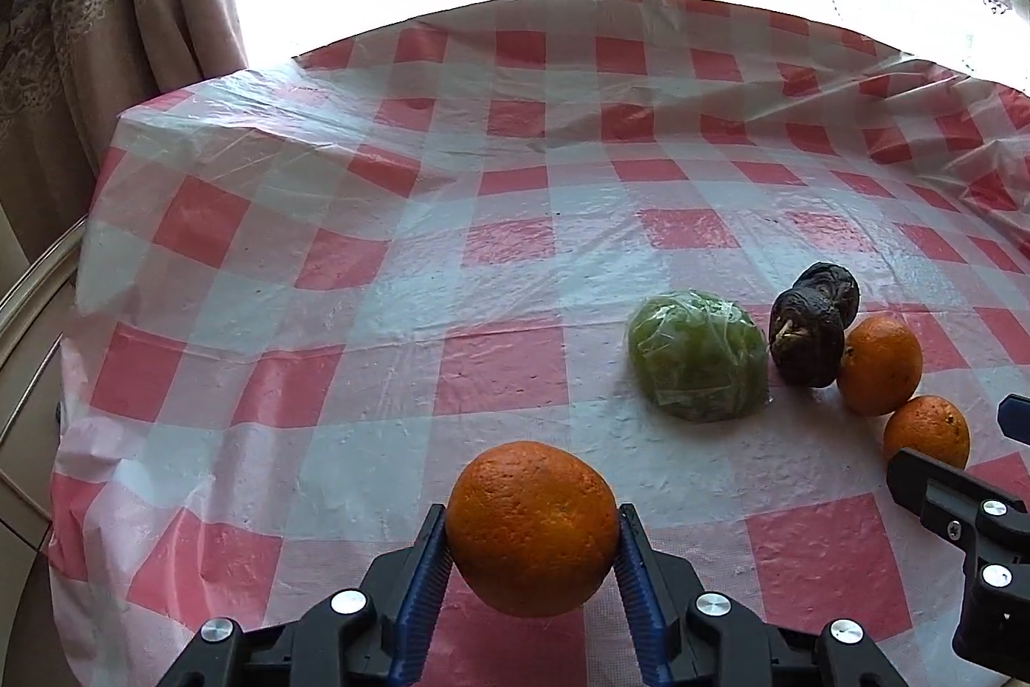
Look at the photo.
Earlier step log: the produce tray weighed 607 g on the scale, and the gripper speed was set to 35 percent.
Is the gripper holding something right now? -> Yes, the gripper has a round orange fruit between its fingers.
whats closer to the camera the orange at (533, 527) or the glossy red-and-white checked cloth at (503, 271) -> orange
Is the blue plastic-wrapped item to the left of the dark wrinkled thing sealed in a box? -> The plastic-wrapped item there is green, not blue, and it isn't in a box.
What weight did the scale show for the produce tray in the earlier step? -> The scale showed 607 g for the produce tray.
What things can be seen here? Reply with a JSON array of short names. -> ["orange fruit held in gripper", "two more orange fruits", "green item in clear plastic wrap", "dark wrinkled item", "red-and-white checked cloth", "curtain", "black gripper fingers", "part of another black gripper"]
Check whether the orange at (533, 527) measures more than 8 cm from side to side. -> no
